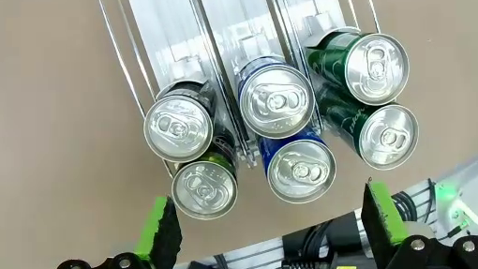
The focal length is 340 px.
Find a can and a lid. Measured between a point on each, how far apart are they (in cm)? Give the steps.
Can: pixel (298, 161), depth ≈ 23.7 cm
Lid: pixel (390, 131), depth ≈ 23.8 cm
Difference in the image plane ≈ 7.3 cm
Depth difference = 23.8 − 23.7 = 0.1 cm
Straight-line distance = √(difference in the image plane² + depth difference²) = √(7.3² + 0.1²) = 7.3 cm
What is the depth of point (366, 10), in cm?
36.0
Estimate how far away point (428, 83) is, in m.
0.381
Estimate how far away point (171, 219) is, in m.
0.129
